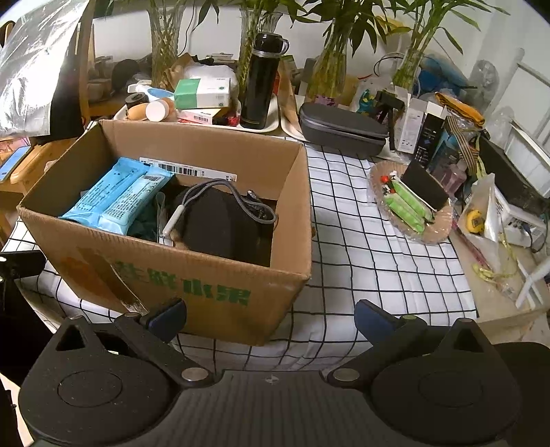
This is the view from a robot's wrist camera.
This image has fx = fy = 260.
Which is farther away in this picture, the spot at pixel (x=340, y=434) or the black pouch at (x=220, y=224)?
the black pouch at (x=220, y=224)
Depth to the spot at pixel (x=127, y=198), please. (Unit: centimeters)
23.2 centimeters
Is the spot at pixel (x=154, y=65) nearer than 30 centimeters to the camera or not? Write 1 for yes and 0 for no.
0
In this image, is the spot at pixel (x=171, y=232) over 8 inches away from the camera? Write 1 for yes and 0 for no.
1
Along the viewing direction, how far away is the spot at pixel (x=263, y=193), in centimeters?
31.2 centimeters
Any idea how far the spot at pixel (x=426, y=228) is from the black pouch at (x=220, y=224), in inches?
16.9 inches
